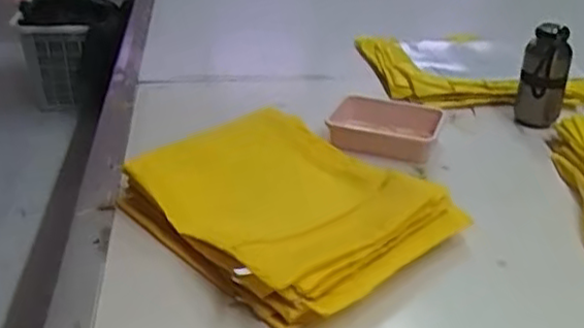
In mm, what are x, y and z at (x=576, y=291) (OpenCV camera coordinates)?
(339, 152, 814)

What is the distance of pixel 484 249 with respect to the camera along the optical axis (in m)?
0.834

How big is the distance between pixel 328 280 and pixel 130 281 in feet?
0.856

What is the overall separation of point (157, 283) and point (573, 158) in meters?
0.619

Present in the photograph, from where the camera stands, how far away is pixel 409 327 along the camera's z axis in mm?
756

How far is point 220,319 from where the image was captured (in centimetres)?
75.9

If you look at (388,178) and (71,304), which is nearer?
(71,304)

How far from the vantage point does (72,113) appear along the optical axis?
9.077 ft

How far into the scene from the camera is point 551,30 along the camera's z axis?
1158mm

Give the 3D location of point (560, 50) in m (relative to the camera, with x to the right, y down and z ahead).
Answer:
(0.448, -0.190, 1.141)

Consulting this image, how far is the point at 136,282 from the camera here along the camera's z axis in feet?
2.783

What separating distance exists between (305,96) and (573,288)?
0.816 meters

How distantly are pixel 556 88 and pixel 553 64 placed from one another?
4.4 cm

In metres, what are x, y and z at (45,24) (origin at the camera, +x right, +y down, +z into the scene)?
(-0.902, -0.514, 2.639)

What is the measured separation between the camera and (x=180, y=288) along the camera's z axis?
814 mm

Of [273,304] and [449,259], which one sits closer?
[273,304]

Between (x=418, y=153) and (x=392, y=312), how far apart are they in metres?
0.352

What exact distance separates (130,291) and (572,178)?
61.5 centimetres

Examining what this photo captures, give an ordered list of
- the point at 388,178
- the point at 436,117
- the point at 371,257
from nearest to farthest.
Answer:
the point at 371,257 < the point at 388,178 < the point at 436,117

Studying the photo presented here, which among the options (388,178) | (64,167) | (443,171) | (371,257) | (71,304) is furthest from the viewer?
(64,167)

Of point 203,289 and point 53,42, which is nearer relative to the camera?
point 203,289

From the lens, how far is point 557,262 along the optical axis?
84.0cm

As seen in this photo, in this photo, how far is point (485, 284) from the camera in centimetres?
80.3
